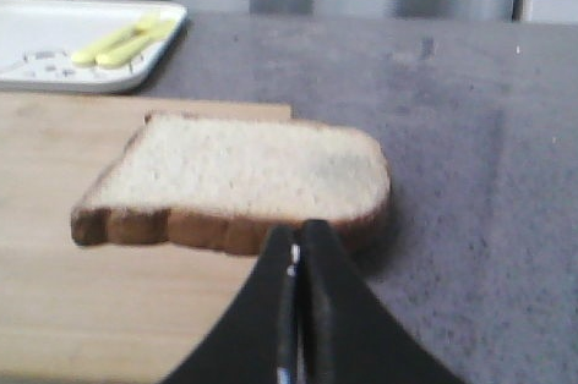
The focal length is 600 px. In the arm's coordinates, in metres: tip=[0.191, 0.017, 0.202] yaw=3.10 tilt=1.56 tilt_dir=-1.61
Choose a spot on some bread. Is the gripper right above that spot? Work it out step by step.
Bread: pixel (195, 182)
Going straight down, the gripper lands: below the image
Gap right in the image ≈ -0.050 m
Gap up in the image ≈ 0.150 m
Image right, in the arm's axes = (cos(yaw), sin(yaw)) = (cos(3.10), sin(3.10)) = (-0.999, 0.042)
Image up, in the arm's axes = (-sin(yaw), cos(yaw)) = (-0.042, -0.999)
Move = gap right × image right + gap up × image up = -0.050 × (-0.999, 0.042) + 0.150 × (-0.042, -0.999) = (0.044, -0.152) m
Goal = tip + move = (0.191, 0.017) + (0.044, -0.152) = (0.235, -0.135) m
Length of the move = √(0.044² + (-0.152)²) = 0.158 m
Lined up (within 0.02 m)? 0.158 ≥ 0.02, so no
